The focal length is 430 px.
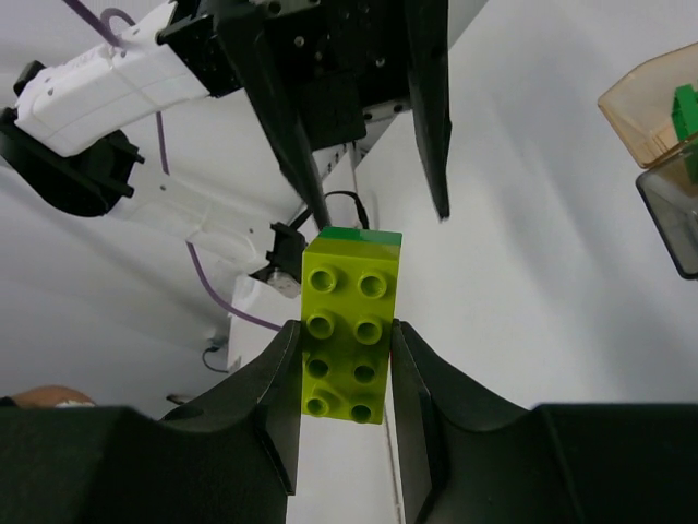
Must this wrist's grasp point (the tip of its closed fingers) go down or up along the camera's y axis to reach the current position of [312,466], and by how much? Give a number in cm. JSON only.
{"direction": "down", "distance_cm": 1.9}

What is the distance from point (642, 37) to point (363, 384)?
42.5 centimetres

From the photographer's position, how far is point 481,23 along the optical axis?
0.60 meters

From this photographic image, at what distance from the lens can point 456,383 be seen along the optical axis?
0.285 feet

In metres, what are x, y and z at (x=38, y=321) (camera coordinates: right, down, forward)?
(-0.961, 0.164, 1.281)

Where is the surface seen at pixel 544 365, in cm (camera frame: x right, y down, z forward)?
(16.3, 8.5, 37.0)

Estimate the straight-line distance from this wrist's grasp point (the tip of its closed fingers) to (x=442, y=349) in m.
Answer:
0.35

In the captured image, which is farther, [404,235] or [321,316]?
[404,235]

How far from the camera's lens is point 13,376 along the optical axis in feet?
4.82

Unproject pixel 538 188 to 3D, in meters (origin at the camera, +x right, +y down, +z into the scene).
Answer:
(0.183, -0.080, 0.432)

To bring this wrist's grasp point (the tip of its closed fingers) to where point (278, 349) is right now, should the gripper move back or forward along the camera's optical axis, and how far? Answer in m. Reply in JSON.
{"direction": "back", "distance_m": 0.041}

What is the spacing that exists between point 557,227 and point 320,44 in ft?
0.91

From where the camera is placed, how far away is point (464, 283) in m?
0.48

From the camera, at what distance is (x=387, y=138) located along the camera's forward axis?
2.442ft

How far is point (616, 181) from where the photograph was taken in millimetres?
362

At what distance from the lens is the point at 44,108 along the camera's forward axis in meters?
0.35

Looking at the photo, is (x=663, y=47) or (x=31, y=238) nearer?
(x=663, y=47)

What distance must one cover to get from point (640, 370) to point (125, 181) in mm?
505

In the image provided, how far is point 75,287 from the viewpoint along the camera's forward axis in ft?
3.93

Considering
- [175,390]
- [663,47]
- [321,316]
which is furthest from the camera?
[175,390]

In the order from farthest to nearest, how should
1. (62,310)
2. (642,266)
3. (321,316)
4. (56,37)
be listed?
(62,310), (56,37), (642,266), (321,316)

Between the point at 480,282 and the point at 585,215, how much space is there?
125mm

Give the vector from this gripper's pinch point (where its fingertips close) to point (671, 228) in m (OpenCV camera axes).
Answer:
(0.199, -0.046, 0.115)

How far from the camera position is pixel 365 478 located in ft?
1.70

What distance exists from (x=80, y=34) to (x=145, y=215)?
0.46 metres

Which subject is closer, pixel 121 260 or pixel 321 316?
pixel 321 316

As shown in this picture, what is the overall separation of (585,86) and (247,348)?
854 mm
